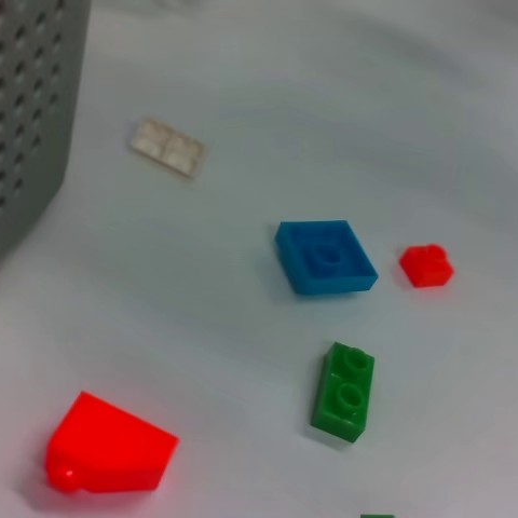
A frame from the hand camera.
How big is the red wedge at 110,445 along its longest side, in mm? No need to be exact.
about 33 mm

Quick question, how long is the pale block at 166,147, in mm? No need to be exact.
about 33 mm

Tell me how far into the scene the blue plate at 325,256 sits, measured from the camera. (in mm) No need to be exact.
about 265 mm

